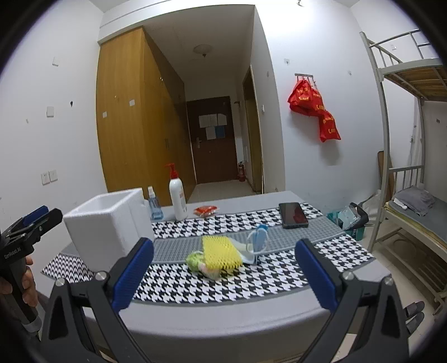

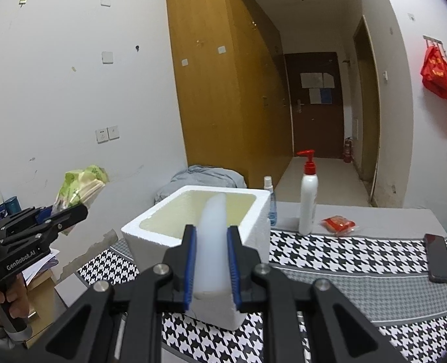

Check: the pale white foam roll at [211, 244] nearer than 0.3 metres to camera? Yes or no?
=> Yes.
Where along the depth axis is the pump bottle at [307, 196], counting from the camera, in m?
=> 0.41 metres.
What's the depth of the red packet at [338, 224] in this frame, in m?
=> 0.43 metres.
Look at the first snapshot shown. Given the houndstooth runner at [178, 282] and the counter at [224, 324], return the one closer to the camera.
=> The counter.
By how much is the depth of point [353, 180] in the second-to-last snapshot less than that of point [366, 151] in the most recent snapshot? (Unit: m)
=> 0.74 metres.
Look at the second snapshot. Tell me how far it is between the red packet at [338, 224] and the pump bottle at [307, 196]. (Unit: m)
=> 0.12 metres.
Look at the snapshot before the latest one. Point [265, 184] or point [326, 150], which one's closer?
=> Point [326, 150].
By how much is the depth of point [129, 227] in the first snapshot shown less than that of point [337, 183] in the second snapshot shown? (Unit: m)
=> 2.12 metres.
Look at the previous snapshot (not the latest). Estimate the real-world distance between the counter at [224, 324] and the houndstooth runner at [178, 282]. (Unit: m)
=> 0.14 metres.
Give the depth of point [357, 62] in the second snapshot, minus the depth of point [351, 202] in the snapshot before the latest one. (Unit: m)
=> 0.37 metres.
